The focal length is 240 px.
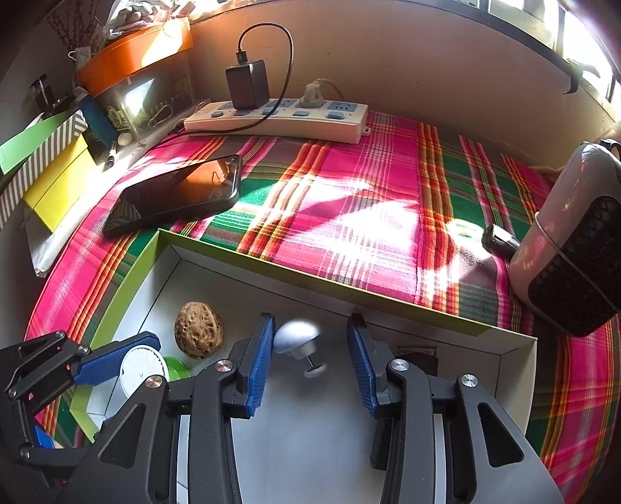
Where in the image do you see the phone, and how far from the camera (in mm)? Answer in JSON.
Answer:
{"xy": [176, 194], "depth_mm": 195}

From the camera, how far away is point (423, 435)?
4.6cm

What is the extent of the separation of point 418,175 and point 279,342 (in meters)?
0.200

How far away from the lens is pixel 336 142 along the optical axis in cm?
24.1

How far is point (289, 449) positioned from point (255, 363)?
0.062 m

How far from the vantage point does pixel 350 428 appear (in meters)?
0.100

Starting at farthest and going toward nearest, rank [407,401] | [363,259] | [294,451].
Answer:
[363,259], [294,451], [407,401]

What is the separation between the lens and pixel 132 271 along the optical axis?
12.0 cm

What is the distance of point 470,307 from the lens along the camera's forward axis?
131 mm

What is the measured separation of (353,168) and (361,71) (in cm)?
22.0

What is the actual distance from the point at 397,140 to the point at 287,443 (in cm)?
30.6

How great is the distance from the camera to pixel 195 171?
0.212 m

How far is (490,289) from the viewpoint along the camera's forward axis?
13.7cm

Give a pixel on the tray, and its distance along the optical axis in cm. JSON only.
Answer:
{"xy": [240, 254], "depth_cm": 11.9}

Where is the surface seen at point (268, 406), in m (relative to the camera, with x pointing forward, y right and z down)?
(0.108, -0.021, 0.077)

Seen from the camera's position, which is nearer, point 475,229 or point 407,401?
point 407,401

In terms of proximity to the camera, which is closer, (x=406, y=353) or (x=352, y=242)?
(x=406, y=353)

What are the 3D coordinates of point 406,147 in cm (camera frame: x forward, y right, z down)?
(23.8, 11.2, -13.1)

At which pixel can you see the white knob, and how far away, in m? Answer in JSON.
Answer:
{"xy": [297, 337], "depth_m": 0.103}

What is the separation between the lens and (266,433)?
0.100 meters
